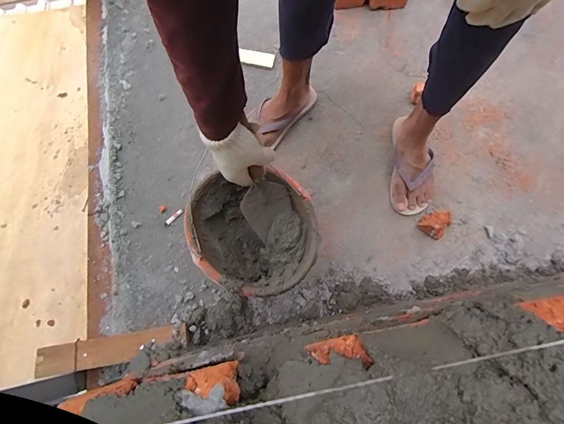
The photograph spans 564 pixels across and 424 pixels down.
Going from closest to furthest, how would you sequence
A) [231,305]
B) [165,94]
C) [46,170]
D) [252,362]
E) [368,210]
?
[252,362], [231,305], [368,210], [165,94], [46,170]

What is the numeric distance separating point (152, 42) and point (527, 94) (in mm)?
1015

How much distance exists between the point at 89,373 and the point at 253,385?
566 millimetres

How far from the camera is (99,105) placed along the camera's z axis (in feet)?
2.872

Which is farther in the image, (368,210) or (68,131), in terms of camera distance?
(68,131)

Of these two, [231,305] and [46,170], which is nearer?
[231,305]

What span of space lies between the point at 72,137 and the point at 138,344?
5.712 feet

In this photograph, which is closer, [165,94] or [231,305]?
[231,305]

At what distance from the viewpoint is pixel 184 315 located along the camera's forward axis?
2.342 ft

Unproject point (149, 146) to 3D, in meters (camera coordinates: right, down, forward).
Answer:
(-0.327, -0.160, 0.839)

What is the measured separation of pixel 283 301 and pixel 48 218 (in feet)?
5.128

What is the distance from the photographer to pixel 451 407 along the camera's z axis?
0.187 metres

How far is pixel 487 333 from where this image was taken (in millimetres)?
215

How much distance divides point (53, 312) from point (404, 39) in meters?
1.770

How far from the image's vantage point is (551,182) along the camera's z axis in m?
0.819

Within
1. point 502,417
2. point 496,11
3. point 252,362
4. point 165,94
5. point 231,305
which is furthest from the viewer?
point 165,94

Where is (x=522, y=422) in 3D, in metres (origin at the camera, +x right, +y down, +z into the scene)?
(0.132, 0.115, 0.187)

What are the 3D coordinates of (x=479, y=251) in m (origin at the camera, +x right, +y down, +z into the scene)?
(0.447, 0.090, 0.774)

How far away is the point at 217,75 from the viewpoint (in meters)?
0.412

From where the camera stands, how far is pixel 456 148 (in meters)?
0.858

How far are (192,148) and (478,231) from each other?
70.1cm

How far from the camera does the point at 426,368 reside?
199 mm

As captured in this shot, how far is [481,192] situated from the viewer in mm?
812
